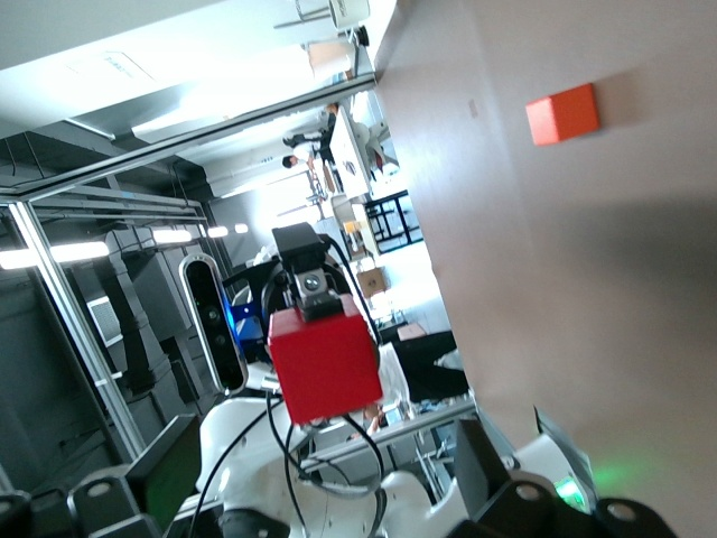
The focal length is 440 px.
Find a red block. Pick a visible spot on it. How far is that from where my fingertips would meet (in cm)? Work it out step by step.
Where the fingertips would meet: at (332, 428), depth: about 16.4 cm
Red block: at (561, 117), depth: about 45.8 cm
Forward = object depth - fingertip depth = 45.8 - 16.4 = 29.4 cm
Right of the fingertips: about 22.4 cm
Down from the fingertips: about -22.3 cm
Distance = sqrt(forward^2 + right^2 + down^2) = sqrt(29.4^2 + 22.4^2 + (-22.3)^2) = 43.2 cm
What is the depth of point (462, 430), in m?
0.14
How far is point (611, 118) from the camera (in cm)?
44.4
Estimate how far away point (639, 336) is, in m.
0.52
